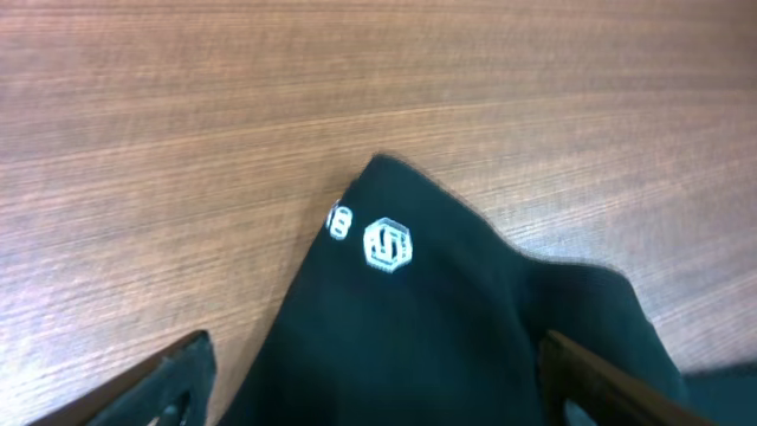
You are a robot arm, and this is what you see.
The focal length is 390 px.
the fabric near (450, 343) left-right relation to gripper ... right
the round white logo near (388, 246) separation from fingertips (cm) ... 6.2
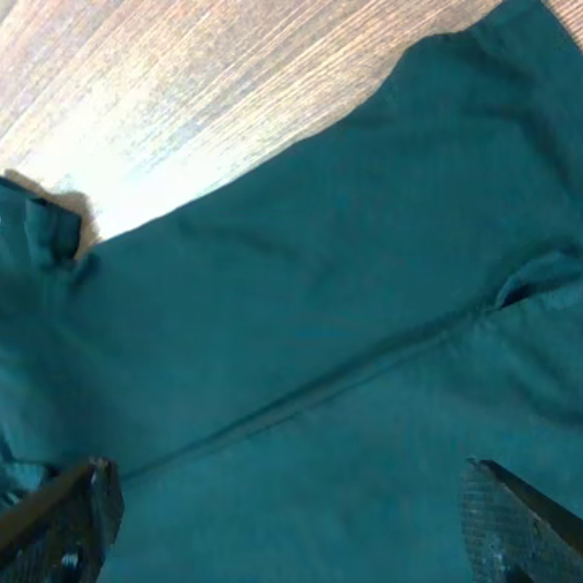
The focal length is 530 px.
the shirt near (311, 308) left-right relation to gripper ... right
